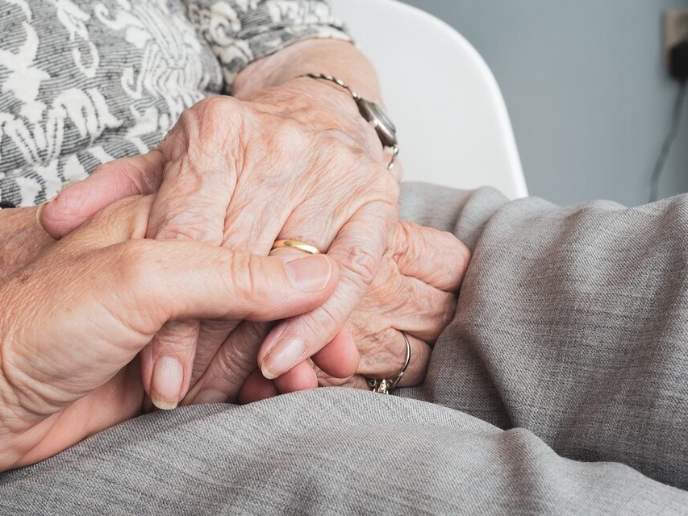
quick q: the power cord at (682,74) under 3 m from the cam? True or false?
true
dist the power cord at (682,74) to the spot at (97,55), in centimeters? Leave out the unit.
90.8
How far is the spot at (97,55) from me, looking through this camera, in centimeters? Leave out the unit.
81.2
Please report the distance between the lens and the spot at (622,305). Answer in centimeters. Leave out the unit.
64.1
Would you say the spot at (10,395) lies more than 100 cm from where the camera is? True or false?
false
